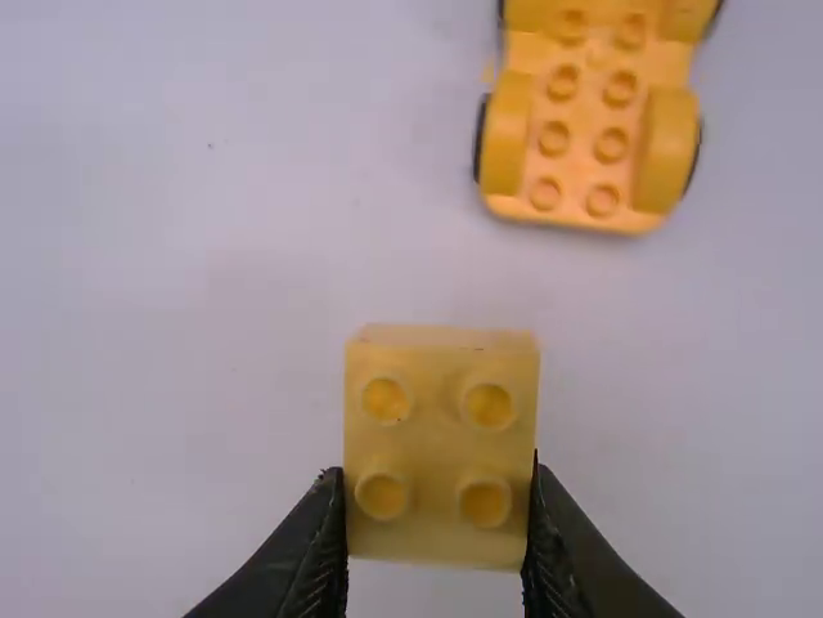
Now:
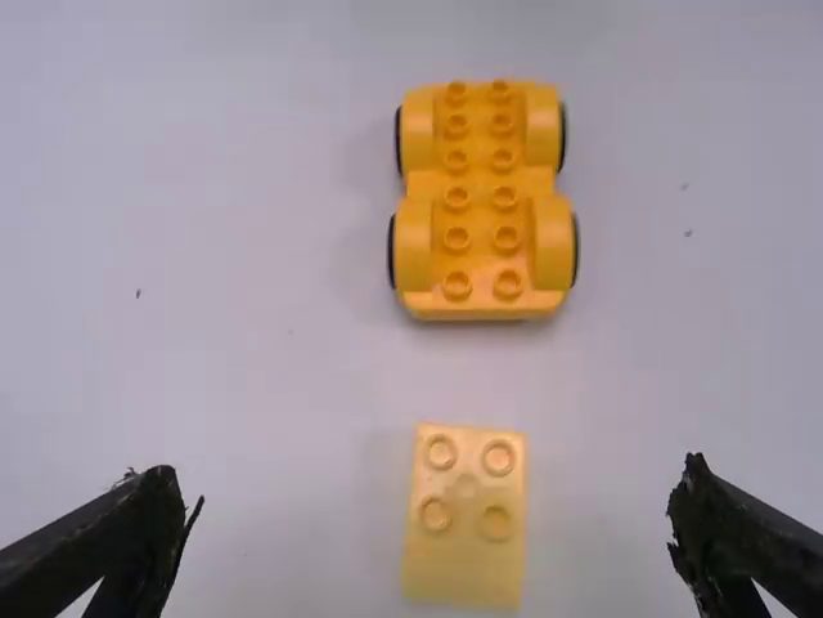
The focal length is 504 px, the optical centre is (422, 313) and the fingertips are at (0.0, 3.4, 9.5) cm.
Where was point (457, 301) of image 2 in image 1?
[543, 211]
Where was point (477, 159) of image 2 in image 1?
[598, 23]
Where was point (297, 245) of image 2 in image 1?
[376, 105]
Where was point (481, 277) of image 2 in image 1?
[575, 187]
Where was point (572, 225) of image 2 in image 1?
[696, 134]
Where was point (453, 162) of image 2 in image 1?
[567, 26]
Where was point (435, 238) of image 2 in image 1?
[530, 132]
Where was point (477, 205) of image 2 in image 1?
[587, 93]
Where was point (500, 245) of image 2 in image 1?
[605, 150]
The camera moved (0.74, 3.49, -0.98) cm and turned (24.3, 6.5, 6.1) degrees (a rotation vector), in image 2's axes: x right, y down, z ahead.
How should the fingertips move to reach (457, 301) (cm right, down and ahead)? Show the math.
Match in image 1: (543, 211)
Lens distortion: small
With the camera's turn undone = (543, 211) rotated by (-24.3, -6.5, -6.1) degrees = (483, 419)
Disparity in y = 419 - 301 = 118 px
Pixels from centre = 419 - 313 = 106 px
Depth = (focal length × move down - pixels from centre × move ahead) / disparity = (504 × 3.49 - 106 × (-0.98)) / 118 = (1758.96 - (-103.88)) / 118 = 1862.84 / 118 = 15.8 cm
Right of the camera = (x - centre x) × depth / focal length = (457 - 422) × 15.8 / 504 = 1.1 cm
Down from the camera = (y - centre y) × depth / focal length = (301 - 313) × 15.8 / 504 = -0.4 cm
From the fingertips = (right, down, depth) - fingertips = (1.1, -0.4, 15.8) - (0.0, 3.4, 9.5) = (1.1, -3.8, 6.3) cm
Would closing now pinch that exact spot? no
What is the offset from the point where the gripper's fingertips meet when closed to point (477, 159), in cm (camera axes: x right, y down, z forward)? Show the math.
Match in image 1: (598, 23)
Lens distortion: small
With the camera's turn undone = (598, 23) rotated by (-24.3, -6.5, -6.1) degrees = (501, 256)
Disparity in y = 256 - 159 = 97 px
Pixels from centre = 256 - 313 = -57 px
Depth = (focal length × move down - pixels from centre × move ahead) / disparity = (504 × 3.49 - (-57) × (-0.98)) / 97 = (1758.96 - 55.86) / 97 = 1703.1 / 97 = 17.6 cm
Right of the camera = (x - centre x) × depth / focal length = (477 - 422) × 17.6 / 504 = 1.9 cm
Down from the camera = (y - centre y) × depth / focal length = (159 - 313) × 17.6 / 504 = -5.4 cm
From the fingertips = (right, down, depth) - fingertips = (1.9, -5.4, 17.6) - (0.0, 3.4, 9.5) = (1.9, -8.8, 8.1) cm
Would closing now pinch that exact spot? no
